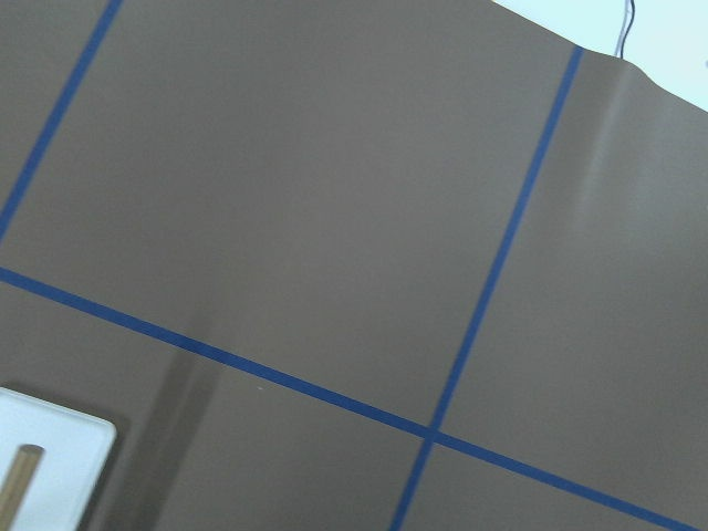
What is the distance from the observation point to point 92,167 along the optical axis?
1.384 feet

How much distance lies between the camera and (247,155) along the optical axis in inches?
17.47

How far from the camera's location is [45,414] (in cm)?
40.5

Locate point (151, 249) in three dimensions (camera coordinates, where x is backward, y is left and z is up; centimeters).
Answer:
(-42.6, 16.9, 1.6)

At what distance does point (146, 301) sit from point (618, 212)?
0.444 m

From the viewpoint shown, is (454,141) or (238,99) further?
(454,141)

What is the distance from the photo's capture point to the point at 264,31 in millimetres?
452

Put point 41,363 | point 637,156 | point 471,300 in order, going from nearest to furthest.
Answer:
point 41,363
point 471,300
point 637,156

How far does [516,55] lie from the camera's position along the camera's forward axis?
0.493 meters

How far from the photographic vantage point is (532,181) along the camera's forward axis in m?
0.489

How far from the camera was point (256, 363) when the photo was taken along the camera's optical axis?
0.436 m

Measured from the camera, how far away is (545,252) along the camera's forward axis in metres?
0.487

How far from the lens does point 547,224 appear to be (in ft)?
1.605

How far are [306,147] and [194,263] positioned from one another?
5.50 inches

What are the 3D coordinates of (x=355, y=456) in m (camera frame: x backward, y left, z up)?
(-0.447, -0.001, -0.163)

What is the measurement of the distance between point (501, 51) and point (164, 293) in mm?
381

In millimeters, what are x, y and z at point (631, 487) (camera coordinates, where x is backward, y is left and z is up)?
(-491, -265, -210)

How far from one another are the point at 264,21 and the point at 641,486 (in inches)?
21.90

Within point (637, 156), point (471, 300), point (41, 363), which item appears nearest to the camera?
point (41, 363)

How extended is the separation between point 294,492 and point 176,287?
7.89 inches

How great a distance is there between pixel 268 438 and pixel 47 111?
12.82 inches

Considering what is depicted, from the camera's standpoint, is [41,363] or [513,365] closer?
[41,363]

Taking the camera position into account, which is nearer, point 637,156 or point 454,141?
point 454,141
